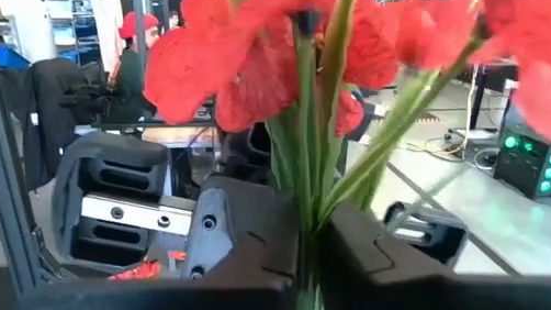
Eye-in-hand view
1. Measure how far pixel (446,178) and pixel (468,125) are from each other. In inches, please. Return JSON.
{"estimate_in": 52.9}
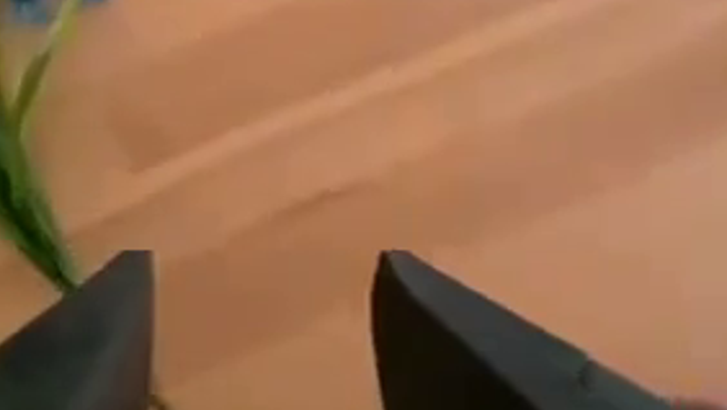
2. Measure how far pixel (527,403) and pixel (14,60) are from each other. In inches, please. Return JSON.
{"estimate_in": 13.8}
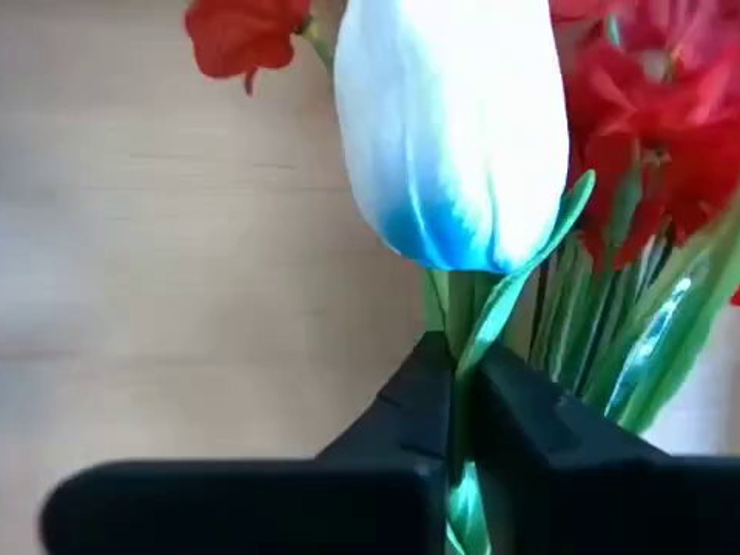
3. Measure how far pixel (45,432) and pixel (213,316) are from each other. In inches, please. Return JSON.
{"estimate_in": 2.7}
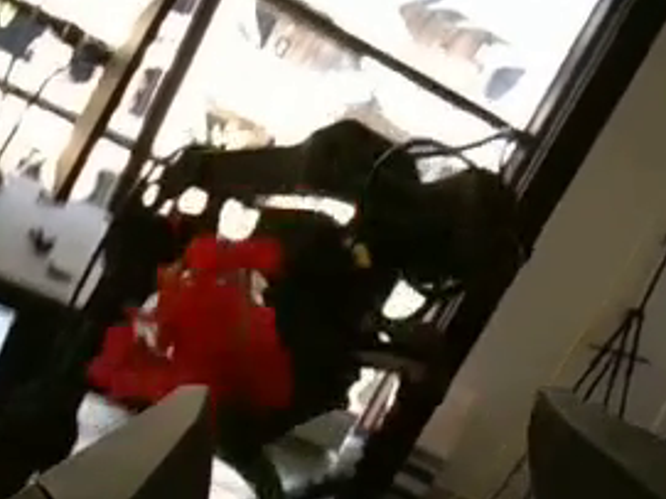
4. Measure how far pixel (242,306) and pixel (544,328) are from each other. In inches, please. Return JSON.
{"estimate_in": 132.4}
